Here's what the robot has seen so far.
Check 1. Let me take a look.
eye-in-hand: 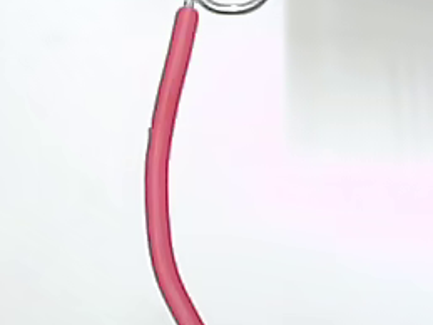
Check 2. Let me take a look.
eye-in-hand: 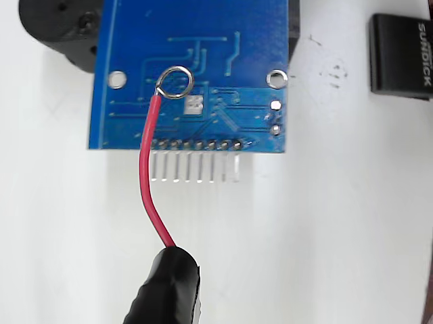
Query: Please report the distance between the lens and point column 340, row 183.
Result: 27.5 cm
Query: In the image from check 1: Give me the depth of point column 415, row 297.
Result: 30.8 cm
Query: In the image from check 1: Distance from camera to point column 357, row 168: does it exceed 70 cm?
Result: No
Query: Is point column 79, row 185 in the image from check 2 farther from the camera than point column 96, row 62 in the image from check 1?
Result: No
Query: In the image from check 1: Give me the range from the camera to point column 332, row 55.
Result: 34.2 cm
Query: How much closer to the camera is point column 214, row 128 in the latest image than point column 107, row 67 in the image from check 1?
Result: 15.0 cm
